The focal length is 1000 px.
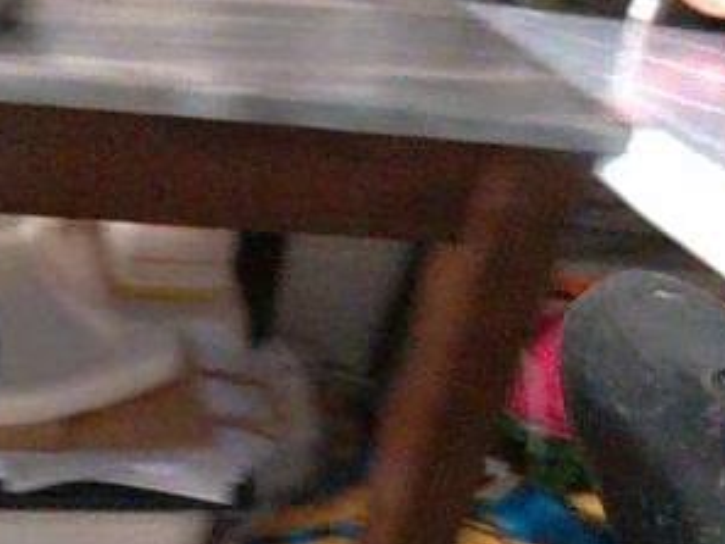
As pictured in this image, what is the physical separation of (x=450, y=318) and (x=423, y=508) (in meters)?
0.159

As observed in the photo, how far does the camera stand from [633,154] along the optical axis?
1.948ft

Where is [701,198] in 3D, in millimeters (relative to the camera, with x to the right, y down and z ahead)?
(177, -39, 551)

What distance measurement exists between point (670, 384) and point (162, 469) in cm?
87.4

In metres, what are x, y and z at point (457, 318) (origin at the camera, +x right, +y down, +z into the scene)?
(0.059, 0.030, 0.654)

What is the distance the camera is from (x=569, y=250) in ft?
2.106

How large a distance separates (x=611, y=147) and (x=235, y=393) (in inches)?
22.14

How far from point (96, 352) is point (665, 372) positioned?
3.105ft

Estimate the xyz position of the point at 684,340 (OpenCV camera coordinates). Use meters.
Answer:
(0.026, 0.006, 0.087)

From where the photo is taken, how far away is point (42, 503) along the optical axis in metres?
0.876

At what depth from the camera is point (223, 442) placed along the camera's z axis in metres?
0.961

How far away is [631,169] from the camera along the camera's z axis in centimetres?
59.9

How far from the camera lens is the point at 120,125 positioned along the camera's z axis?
514 mm

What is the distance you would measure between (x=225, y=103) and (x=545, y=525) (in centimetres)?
61.8

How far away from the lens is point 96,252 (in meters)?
1.148

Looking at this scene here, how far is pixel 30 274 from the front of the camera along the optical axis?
107.4 cm

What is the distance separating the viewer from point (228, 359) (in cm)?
108.4
